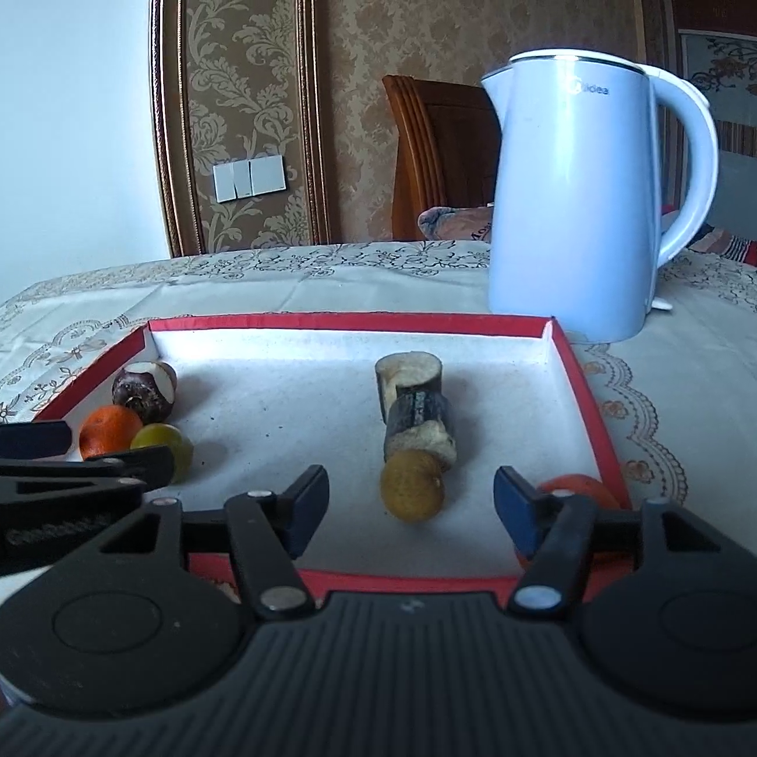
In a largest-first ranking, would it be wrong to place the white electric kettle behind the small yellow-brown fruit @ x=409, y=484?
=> yes
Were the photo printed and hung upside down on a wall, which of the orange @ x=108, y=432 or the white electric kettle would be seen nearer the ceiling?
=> the orange
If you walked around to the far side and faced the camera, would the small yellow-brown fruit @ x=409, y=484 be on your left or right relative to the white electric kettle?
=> right
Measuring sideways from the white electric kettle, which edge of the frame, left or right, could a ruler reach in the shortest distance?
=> right
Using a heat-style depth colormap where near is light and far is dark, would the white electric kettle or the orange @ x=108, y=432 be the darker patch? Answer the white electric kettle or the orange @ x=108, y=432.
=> the white electric kettle
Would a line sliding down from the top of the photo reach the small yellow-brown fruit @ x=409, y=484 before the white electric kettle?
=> no
